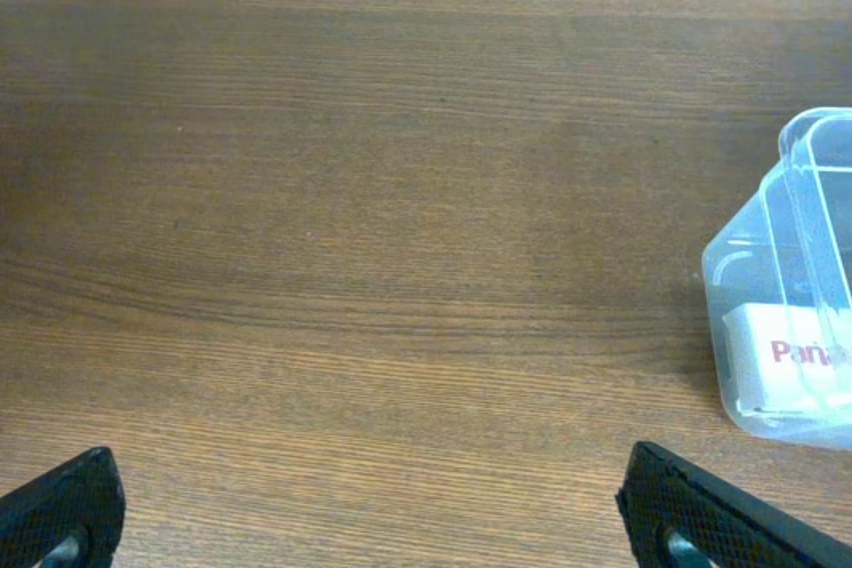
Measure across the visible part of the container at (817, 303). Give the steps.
Real size: about 15.8 cm
Opposite edges: (795, 119), (795, 440)
Size in pixels = 440 - 119 = 321 px
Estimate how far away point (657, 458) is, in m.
0.09
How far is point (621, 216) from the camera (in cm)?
32.5
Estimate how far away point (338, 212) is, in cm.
34.1
